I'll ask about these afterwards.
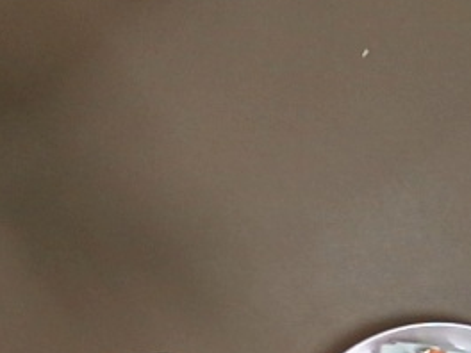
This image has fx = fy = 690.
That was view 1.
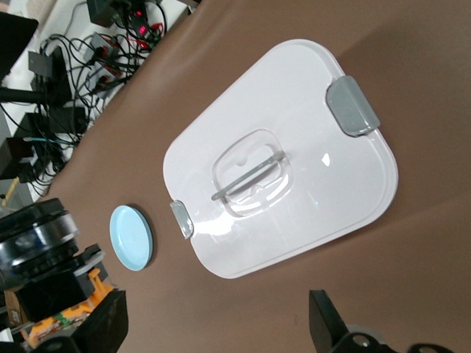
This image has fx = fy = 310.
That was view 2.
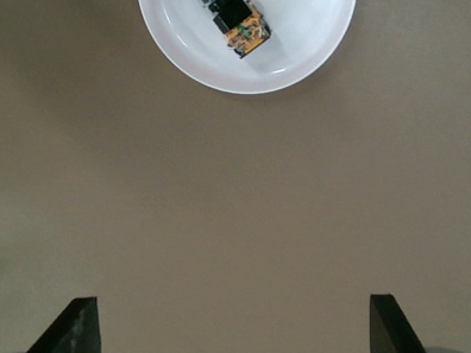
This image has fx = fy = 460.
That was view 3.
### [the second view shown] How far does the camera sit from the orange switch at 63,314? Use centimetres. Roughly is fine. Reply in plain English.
Seen from the camera, the orange switch at 63,314 lies at a depth of 26 cm.

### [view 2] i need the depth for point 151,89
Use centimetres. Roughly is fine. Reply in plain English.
The camera sees point 151,89 at a depth of 75 cm.

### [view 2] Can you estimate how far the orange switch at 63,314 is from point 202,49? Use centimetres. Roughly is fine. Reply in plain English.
Measured in 3D, the distance from point 202,49 to the orange switch at 63,314 is 54 cm.

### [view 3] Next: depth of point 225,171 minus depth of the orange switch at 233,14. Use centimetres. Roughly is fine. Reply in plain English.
Depth-wise, point 225,171 exceeds the orange switch at 233,14 by 9 cm.

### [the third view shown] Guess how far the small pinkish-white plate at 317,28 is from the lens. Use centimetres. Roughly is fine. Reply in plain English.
The estimated depth of the small pinkish-white plate at 317,28 from the camera is 38 cm.

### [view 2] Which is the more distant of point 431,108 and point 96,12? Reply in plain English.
Measured from the camera, the farther of point 431,108 and point 96,12 is point 96,12.

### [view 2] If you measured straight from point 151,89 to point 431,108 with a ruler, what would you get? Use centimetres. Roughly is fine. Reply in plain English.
distance from point 151,89 to point 431,108 is roughly 58 cm

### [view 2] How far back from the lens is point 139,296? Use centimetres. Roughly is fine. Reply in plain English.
The estimated depth of point 139,296 from the camera is 89 cm.

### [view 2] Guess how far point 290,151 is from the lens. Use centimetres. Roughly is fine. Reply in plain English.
From the lens, point 290,151 is about 38 cm away.

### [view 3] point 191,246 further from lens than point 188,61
Yes

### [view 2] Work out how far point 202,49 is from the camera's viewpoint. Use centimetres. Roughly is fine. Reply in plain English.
The distance from the camera to point 202,49 is 64 cm.

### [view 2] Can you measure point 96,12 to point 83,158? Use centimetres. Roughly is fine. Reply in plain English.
Straight-line distance, point 96,12 to point 83,158: 44 cm.

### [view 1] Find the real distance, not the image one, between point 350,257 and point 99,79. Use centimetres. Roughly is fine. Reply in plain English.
Point 350,257 and point 99,79 are 19 cm apart.

